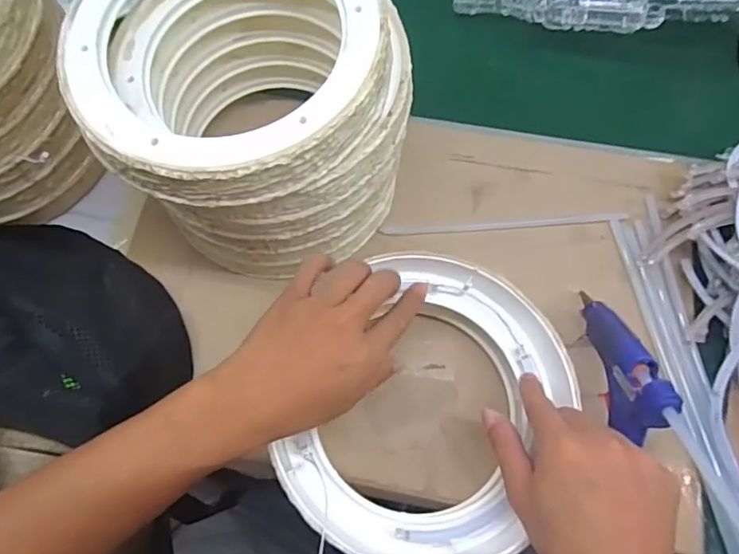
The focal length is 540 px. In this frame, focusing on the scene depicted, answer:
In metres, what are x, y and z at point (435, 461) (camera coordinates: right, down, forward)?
(0.050, 0.143, 0.439)

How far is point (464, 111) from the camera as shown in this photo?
36.63 inches

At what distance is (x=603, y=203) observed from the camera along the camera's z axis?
51.4 cm

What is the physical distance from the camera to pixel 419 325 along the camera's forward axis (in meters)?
0.467

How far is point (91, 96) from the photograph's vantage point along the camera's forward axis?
314 millimetres

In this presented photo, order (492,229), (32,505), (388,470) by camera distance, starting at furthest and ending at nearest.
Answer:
(492,229)
(388,470)
(32,505)

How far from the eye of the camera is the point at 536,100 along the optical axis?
0.850 metres

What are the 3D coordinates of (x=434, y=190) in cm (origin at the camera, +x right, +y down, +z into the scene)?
(5.8, -8.2, 50.7)

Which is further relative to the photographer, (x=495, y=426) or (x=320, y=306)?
(x=495, y=426)

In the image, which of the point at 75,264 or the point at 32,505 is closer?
the point at 32,505

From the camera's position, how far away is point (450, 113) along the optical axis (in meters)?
0.946

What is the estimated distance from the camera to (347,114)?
311 millimetres

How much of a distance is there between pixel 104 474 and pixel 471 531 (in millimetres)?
241

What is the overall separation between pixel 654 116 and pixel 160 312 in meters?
0.665

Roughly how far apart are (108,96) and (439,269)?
26.2cm

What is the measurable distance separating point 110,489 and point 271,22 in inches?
14.90

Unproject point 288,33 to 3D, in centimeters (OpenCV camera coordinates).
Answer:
(-7.2, -21.5, 46.3)

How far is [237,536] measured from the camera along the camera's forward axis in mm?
563

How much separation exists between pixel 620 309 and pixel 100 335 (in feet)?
1.384

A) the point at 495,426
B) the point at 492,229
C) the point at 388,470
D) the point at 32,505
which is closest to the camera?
the point at 32,505

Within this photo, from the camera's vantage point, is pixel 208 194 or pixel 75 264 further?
pixel 75 264

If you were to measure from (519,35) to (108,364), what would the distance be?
73.9cm

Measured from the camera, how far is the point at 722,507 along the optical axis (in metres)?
0.431
